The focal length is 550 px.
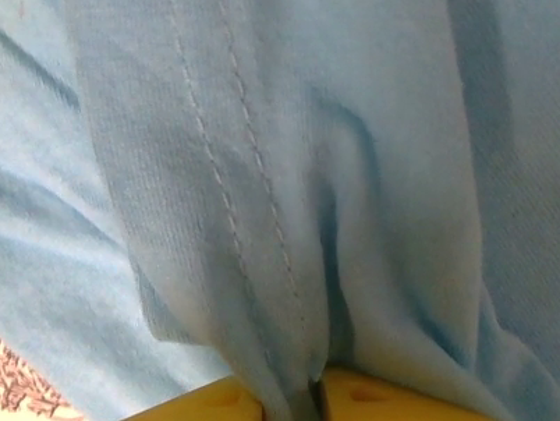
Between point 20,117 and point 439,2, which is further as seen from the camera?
point 20,117

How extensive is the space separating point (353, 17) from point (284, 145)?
19 mm

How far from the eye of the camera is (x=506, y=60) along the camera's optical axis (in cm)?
7.4

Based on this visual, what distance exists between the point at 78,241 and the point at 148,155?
0.119 ft

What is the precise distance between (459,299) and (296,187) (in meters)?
0.028

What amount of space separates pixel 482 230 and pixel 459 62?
0.085ft

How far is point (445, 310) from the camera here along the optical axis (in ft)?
0.256

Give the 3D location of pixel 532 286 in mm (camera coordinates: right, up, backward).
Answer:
(39, -12, -83)

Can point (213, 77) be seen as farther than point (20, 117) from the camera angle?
No

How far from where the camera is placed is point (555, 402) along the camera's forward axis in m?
0.085

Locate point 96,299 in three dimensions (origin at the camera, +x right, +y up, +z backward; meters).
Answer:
(-0.035, -0.017, -0.105)

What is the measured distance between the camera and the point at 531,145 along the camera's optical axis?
77 mm

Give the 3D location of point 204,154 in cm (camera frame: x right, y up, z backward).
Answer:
(-1.0, 0.8, -7.4)

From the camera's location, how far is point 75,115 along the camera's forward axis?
0.092 m

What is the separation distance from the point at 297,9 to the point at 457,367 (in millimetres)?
55

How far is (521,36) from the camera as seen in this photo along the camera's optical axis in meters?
0.072

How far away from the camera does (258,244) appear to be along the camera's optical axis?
7.8cm

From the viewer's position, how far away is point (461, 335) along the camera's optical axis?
7.9 cm

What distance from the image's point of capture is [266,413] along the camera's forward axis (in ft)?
0.263

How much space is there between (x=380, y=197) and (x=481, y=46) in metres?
0.025

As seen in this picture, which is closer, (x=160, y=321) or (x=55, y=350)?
(x=160, y=321)
